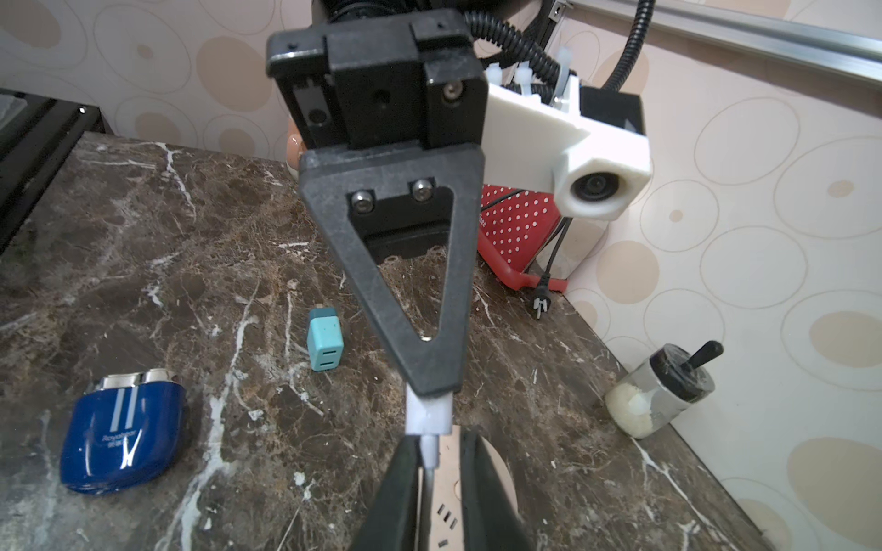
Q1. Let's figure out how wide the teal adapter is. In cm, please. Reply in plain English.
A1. A grasp on the teal adapter requires a jaw opening of about 3 cm.

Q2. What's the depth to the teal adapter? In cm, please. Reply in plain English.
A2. From the lens, the teal adapter is about 29 cm away.

